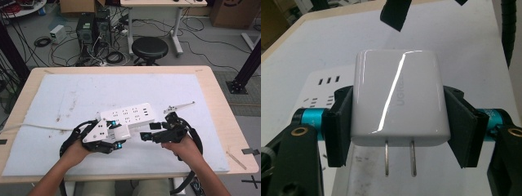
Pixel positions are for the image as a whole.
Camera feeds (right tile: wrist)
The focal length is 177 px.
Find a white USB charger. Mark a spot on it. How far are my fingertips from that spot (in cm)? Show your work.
Where the fingertips would meet: at (397, 107), depth ≈ 11.2 cm
White USB charger: at (399, 98), depth ≈ 7.9 cm
Ahead = object depth - fingertip depth = 7.9 - 11.2 = -3.3 cm
Right of the fingertips ≈ -0.2 cm
Down from the fingertips ≈ -0.6 cm
Straight-line distance = √(ahead² + right² + down²) = √((-3.3)² + (-0.2)² + (-0.6)²) = 3.4 cm
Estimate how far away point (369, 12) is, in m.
0.509
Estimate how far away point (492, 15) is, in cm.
32.9
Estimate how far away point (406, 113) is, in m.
0.076
